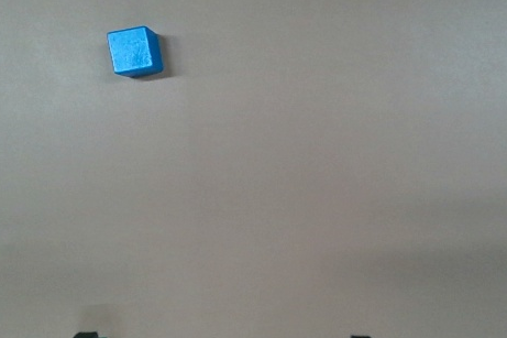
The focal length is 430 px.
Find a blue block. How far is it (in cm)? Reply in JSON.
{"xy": [135, 51], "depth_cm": 50.5}
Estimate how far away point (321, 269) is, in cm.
59.8
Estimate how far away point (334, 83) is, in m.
0.551
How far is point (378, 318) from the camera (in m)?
0.609
